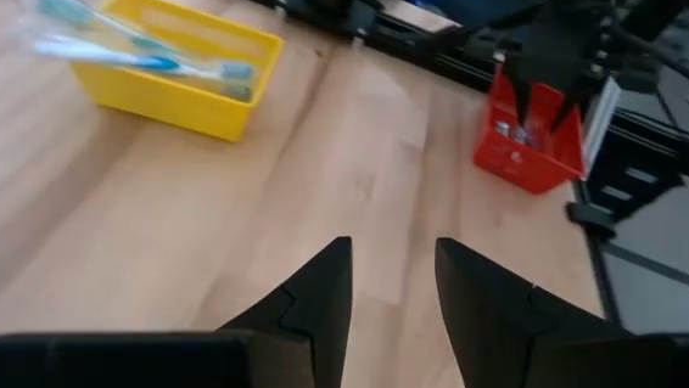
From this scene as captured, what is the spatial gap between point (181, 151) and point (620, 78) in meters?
0.40

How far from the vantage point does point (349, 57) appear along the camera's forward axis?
49.7 centimetres

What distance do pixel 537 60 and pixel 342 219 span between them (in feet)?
0.72

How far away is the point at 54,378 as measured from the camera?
37mm

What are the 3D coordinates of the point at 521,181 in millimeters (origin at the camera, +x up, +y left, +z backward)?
(13, -194, -423)

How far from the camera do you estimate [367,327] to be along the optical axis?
0.942 ft

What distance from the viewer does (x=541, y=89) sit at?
493 mm

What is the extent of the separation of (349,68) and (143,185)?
28.0 cm

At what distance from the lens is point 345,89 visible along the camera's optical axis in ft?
1.49

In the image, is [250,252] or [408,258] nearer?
[250,252]

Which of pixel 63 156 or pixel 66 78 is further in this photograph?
pixel 66 78

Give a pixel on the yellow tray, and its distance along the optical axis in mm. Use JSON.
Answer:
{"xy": [200, 112], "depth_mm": 331}

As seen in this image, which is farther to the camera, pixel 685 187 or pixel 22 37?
pixel 685 187

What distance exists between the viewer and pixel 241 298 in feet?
0.90

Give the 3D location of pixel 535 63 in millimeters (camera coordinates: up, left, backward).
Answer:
(115, -169, -339)

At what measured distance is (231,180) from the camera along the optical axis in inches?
13.13

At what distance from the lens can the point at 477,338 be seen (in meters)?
0.08
